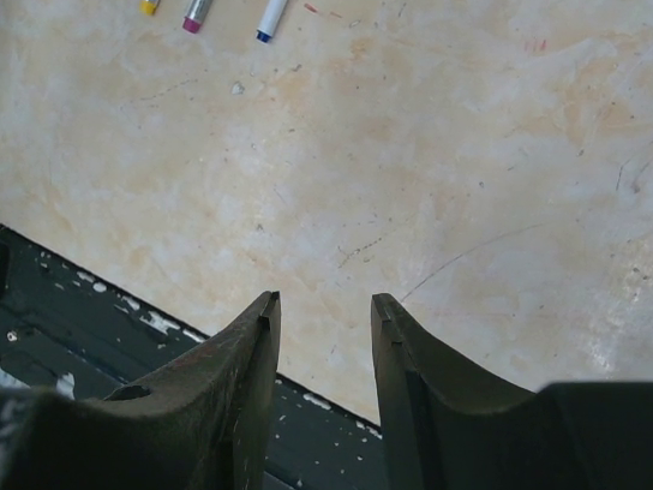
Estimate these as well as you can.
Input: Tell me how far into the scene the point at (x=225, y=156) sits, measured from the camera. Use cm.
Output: about 30.9 cm
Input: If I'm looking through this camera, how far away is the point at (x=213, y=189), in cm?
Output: about 31.5 cm
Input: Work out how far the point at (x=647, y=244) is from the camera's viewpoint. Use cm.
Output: about 22.4 cm
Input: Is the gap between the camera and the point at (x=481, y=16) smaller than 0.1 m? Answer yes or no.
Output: no
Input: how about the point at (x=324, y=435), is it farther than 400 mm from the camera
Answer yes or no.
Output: no
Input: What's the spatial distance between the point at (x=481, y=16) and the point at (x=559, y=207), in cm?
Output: about 10.8 cm
